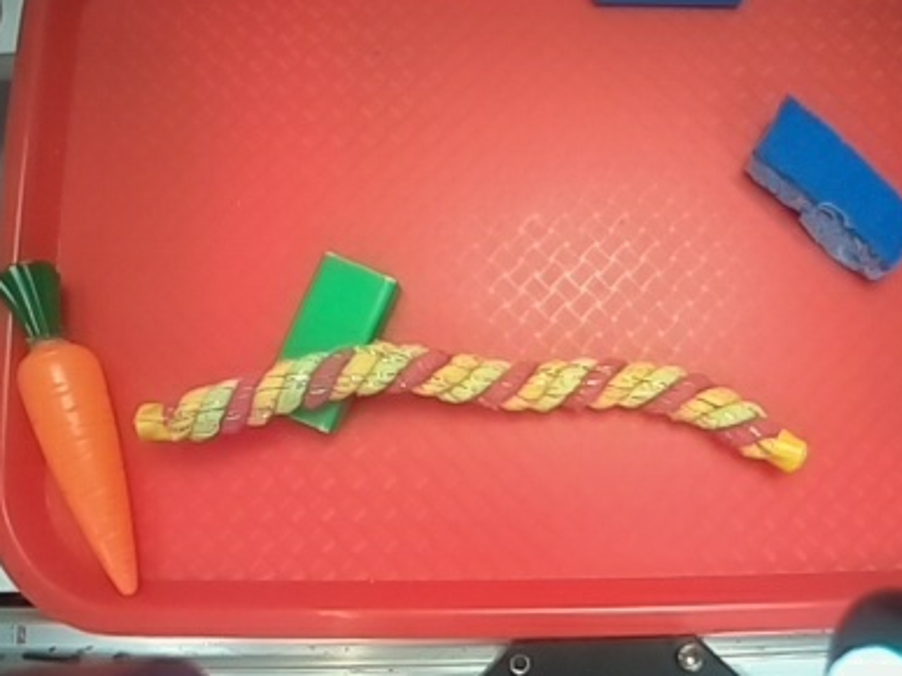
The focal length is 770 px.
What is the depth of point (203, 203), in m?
0.291
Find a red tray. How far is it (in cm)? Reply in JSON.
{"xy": [423, 106], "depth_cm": 29.7}
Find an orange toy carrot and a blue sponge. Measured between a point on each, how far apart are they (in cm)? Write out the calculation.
Orange toy carrot: at (78, 458), depth ≈ 26.3 cm
Blue sponge: at (833, 185), depth ≈ 28.1 cm
Difference across the image ≈ 28.8 cm
Depth difference = 28.1 - 26.3 = 1.8 cm
Distance = √(difference across the image² + depth difference²) = √(28.8² + 1.8²) = 28.9 cm
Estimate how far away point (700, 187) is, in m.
0.297
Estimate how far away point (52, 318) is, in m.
0.269
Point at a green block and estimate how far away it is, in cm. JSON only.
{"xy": [339, 315], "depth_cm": 27.4}
